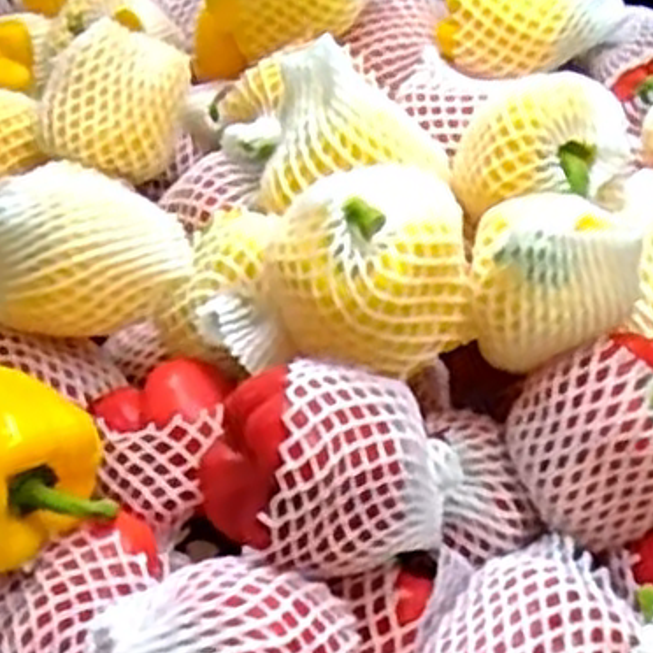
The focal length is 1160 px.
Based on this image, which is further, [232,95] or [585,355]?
[232,95]

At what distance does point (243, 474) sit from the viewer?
21.76 inches

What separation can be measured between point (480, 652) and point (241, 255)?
0.234 metres

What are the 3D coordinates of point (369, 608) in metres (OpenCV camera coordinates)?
(0.021, 0.137, 0.571)

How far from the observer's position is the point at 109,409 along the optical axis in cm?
62.3

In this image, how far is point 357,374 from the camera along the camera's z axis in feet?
1.808

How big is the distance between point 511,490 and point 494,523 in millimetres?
19

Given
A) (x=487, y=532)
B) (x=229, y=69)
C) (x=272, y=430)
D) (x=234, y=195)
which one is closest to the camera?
(x=272, y=430)

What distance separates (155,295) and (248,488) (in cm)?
14.2

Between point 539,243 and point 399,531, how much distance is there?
152mm

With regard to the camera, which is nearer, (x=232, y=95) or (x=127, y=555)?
(x=127, y=555)

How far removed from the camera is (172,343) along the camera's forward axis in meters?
0.637

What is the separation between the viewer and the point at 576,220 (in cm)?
55.5

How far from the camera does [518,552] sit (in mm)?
577

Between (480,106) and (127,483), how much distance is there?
0.982ft

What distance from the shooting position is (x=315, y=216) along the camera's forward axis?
560 millimetres

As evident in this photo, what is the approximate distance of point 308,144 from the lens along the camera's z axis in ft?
2.123

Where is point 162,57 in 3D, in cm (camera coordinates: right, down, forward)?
(-10.4, -17.1, 73.0)

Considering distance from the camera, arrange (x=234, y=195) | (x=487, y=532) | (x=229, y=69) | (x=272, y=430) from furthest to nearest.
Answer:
(x=229, y=69), (x=234, y=195), (x=487, y=532), (x=272, y=430)

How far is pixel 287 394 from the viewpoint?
0.533 metres

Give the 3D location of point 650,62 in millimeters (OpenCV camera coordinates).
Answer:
(260, -212, 910)

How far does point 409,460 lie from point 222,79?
1.120 feet
